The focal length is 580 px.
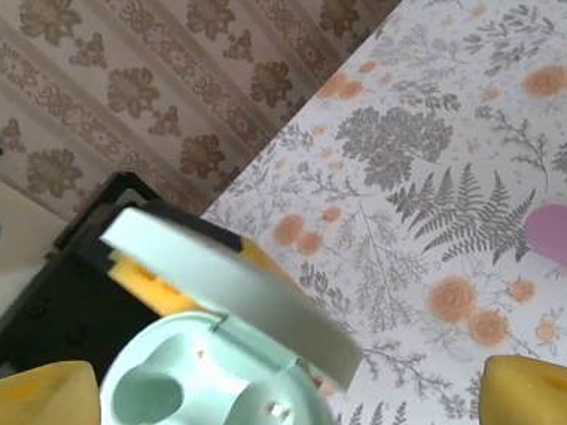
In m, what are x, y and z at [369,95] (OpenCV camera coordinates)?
(0.105, -0.142, 0.699)

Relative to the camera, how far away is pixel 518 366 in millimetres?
86

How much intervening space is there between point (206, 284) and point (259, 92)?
0.721 m

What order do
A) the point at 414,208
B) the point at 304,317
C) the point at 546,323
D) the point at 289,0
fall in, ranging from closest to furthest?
the point at 304,317, the point at 546,323, the point at 414,208, the point at 289,0

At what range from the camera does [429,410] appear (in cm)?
45.5

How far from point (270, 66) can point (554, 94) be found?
390 mm

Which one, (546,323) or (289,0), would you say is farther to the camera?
(289,0)

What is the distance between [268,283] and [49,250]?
4.01 inches

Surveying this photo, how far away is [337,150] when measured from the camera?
67.8 cm

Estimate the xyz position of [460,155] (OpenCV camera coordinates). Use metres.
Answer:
(0.174, -0.057, 0.569)

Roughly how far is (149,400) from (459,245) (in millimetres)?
424

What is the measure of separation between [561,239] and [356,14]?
510mm

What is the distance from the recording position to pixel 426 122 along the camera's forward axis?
2.038 ft

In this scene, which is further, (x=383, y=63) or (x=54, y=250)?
(x=383, y=63)

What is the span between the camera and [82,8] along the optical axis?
654 millimetres

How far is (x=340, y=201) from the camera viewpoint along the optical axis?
63.2 cm

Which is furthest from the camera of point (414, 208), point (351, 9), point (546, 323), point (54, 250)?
point (351, 9)

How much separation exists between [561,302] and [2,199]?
1.315ft

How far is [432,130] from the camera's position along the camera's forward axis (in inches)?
23.95

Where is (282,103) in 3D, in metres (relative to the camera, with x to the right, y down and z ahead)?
(-0.002, -0.159, 0.836)

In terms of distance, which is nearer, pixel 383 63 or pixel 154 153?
pixel 383 63

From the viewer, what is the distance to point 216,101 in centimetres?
78.7

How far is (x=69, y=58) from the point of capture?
67.2 cm
